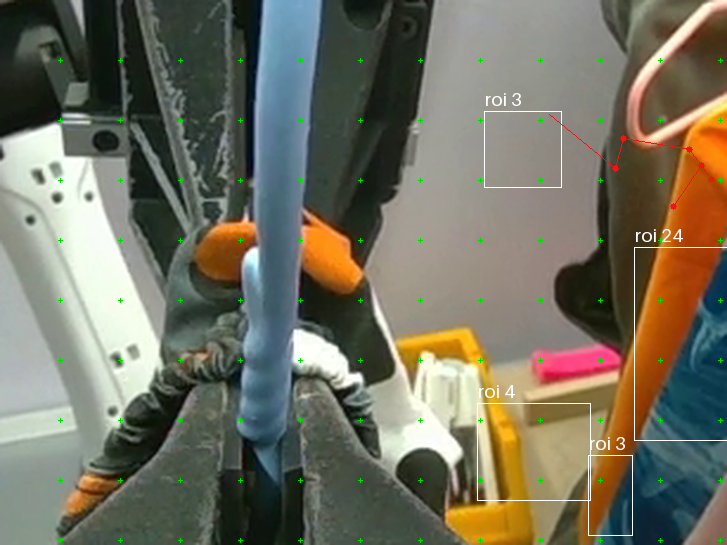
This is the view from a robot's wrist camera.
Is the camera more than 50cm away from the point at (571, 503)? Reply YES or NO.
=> YES
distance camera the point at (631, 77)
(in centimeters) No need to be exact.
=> The point at (631, 77) lies at roughly 44cm from the camera.
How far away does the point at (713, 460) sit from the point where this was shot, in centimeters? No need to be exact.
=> Judging by eye, the point at (713, 460) is 36cm from the camera.
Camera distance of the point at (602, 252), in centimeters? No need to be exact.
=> The z-distance from the camera to the point at (602, 252) is 50cm.
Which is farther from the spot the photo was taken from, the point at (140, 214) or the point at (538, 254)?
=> Comparing the point at (538, 254) and the point at (140, 214), the more distant object is the point at (538, 254).
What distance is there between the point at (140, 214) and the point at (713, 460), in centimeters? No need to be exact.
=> A string stretched from the point at (140, 214) to the point at (713, 460) would measure 23cm.
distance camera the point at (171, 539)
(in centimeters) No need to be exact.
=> The point at (171, 539) sits 8cm from the camera.
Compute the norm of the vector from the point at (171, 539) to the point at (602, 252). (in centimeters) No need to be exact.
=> Straight-line distance, the point at (171, 539) to the point at (602, 252): 44cm.
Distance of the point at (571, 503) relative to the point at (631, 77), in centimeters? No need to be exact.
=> The Euclidean distance from the point at (631, 77) to the point at (571, 503) measures 36cm.
